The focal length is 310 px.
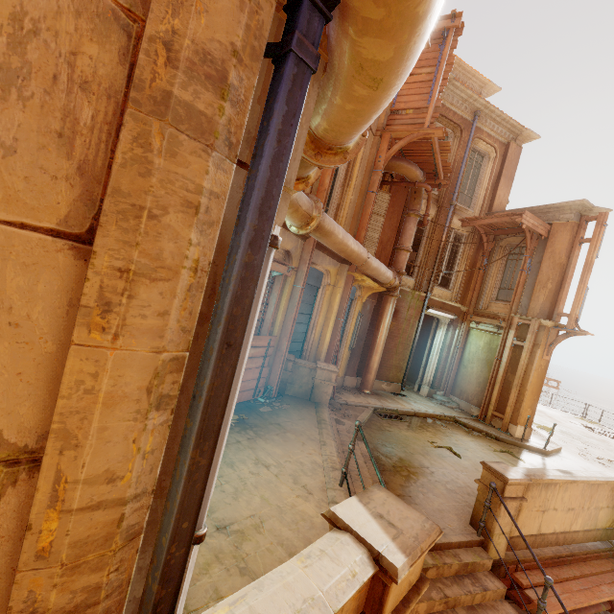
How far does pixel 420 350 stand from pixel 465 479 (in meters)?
8.81

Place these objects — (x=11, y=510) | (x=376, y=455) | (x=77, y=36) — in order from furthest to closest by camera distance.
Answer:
(x=376, y=455) > (x=11, y=510) > (x=77, y=36)

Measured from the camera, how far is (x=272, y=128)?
1224 mm

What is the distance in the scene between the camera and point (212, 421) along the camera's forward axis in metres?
1.30

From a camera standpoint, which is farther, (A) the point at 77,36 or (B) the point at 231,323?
(B) the point at 231,323

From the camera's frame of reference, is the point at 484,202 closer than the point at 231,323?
No

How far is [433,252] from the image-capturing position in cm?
1341

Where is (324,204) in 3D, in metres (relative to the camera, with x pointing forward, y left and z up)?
(7.34, -0.42, 2.44)

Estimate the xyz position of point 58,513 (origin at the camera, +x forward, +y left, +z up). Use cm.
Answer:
(94, 77, -64)

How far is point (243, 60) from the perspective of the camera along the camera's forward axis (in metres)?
1.04

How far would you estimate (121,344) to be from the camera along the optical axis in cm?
96

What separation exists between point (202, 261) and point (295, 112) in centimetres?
74

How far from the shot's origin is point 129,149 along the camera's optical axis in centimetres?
89

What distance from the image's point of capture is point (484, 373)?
13.2 meters

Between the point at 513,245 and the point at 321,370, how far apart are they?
37.7 feet

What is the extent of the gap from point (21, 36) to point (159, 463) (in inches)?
52.3

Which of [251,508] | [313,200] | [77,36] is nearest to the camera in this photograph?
[77,36]

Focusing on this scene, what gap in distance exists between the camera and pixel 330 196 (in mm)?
8969

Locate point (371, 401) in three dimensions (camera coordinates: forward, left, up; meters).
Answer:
(11.26, -2.37, -3.47)

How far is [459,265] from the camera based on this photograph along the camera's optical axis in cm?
1436

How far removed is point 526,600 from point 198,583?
6080 mm

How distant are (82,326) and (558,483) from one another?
819 centimetres

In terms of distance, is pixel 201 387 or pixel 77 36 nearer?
pixel 77 36
